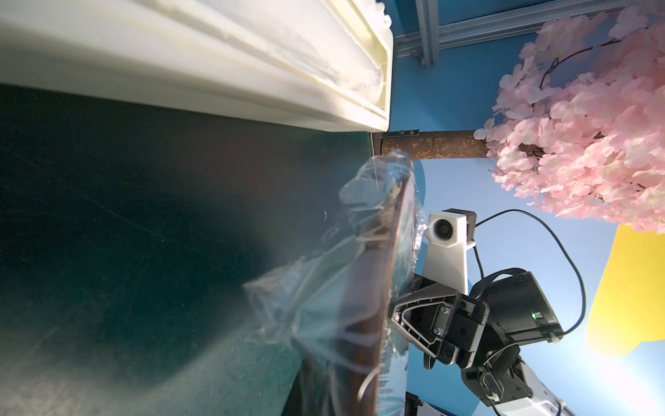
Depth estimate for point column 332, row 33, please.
14.1 centimeters from the camera.
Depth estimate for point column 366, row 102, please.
20.4 centimeters from the camera.
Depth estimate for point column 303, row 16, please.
11.2 centimeters from the camera.
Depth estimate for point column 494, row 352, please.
27.4 centimeters from the camera.
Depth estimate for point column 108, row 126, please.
11.0 centimeters from the camera.
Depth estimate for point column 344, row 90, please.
16.0 centimeters from the camera.
